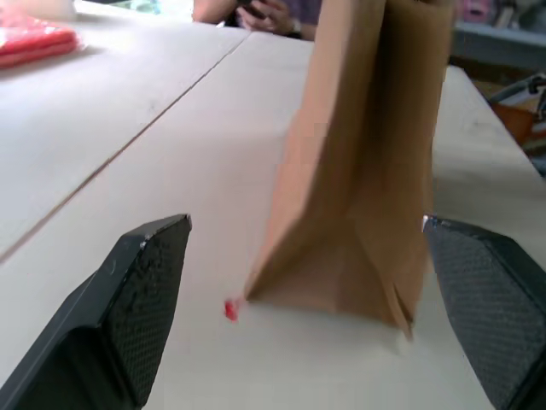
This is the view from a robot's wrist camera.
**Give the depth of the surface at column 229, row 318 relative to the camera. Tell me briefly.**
The depth is 17.5 cm.

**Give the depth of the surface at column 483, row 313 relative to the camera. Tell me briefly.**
The depth is 7.2 cm.

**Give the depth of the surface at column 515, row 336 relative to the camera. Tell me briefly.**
The depth is 6.3 cm.

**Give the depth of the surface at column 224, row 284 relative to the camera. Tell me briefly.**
The depth is 18.9 cm.

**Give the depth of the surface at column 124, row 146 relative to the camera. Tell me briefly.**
The depth is 28.6 cm.

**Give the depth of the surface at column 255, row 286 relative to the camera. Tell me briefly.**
The depth is 18.1 cm.

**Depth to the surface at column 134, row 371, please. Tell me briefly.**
Maybe 6.5 cm.

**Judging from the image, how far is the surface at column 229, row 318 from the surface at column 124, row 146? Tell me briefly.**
Close to 18.7 cm.

